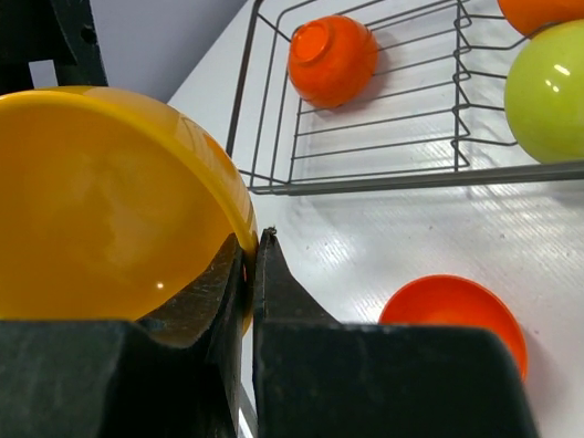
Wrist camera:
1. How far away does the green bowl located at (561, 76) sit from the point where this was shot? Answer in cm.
I'd say 28.2 cm.
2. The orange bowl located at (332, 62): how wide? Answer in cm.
I'd say 10.1 cm.
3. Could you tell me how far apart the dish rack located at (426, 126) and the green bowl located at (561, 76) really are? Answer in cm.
Just about 17.4 cm.
